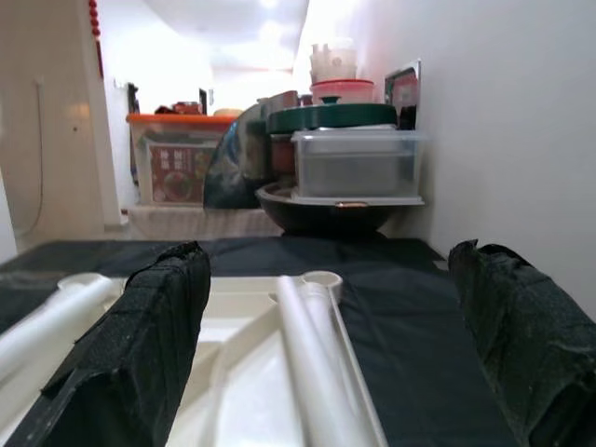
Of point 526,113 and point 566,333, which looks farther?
point 526,113

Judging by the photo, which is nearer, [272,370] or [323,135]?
[272,370]

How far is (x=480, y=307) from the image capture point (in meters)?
0.088

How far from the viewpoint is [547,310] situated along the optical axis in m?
0.069

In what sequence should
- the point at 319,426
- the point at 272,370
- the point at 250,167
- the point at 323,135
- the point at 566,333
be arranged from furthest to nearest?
the point at 250,167 → the point at 323,135 → the point at 272,370 → the point at 319,426 → the point at 566,333

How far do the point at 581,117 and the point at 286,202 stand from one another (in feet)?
1.781

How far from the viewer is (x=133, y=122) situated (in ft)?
3.799

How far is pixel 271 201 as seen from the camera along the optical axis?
87.4 centimetres

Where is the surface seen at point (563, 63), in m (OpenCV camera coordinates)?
(0.304, -0.179, 0.437)

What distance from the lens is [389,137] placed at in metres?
0.774

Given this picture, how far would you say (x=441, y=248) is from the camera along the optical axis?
29.29 inches

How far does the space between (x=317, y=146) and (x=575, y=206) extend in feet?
1.563

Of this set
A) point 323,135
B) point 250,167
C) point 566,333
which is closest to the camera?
point 566,333

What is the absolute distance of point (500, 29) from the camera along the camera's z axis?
551 mm

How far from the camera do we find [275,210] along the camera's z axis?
88.8 centimetres

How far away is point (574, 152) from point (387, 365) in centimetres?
31.1

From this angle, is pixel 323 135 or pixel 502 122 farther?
pixel 323 135

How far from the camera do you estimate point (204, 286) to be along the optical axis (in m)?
0.100

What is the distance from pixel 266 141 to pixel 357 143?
47.4cm

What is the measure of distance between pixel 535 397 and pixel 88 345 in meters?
0.078

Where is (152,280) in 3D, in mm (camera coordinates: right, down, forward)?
(-31, 13, 80)

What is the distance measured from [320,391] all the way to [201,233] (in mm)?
959

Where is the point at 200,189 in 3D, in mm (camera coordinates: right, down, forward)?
(-307, -95, 1188)
